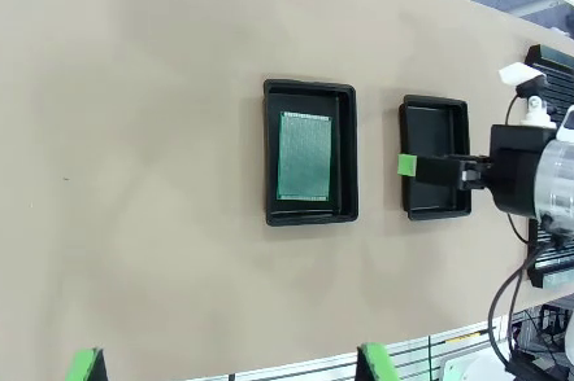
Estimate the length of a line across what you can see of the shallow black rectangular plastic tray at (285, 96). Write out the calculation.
Real span ≈ 12.7 cm
Edge pixels: (267, 152), (357, 151)
Span in pixels = √((357 - 267)² + (152 - 151)²) = 90 px
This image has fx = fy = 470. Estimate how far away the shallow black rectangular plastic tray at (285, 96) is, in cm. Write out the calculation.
Depth = focal length × real span / span in pixels = 470 × 12.7 / 90 = 66.3 cm
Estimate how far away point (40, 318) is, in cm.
54.5
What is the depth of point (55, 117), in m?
0.533
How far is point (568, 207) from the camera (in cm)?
33.1
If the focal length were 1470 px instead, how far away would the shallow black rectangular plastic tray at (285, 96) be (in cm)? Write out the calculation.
Depth = focal length × real span / span in pixels = 1470 × 12.7 / 90 = 207.4 cm
